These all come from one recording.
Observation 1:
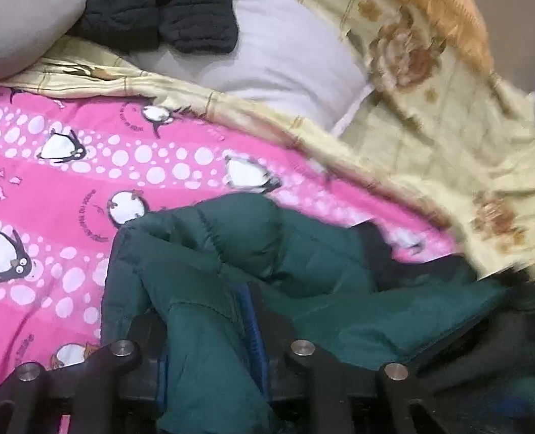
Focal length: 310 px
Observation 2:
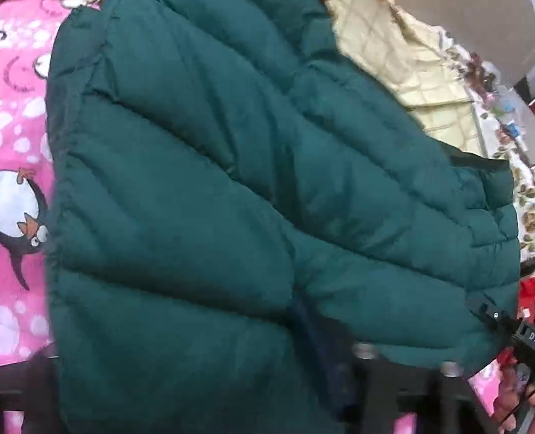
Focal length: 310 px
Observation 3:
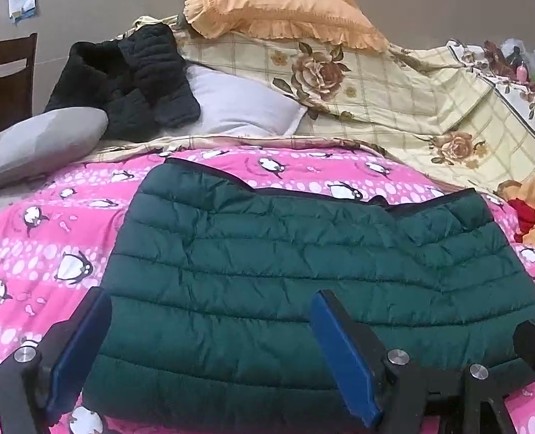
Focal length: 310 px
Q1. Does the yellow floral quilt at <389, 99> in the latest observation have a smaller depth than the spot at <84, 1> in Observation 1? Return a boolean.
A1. False

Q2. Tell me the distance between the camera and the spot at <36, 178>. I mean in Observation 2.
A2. 123 millimetres.

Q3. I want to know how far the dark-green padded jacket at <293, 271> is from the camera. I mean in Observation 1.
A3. 201 millimetres.

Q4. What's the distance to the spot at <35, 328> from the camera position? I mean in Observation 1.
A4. 143 millimetres.

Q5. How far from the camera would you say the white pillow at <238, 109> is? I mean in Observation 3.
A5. 806 millimetres.

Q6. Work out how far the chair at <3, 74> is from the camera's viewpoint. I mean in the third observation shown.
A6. 796 millimetres.

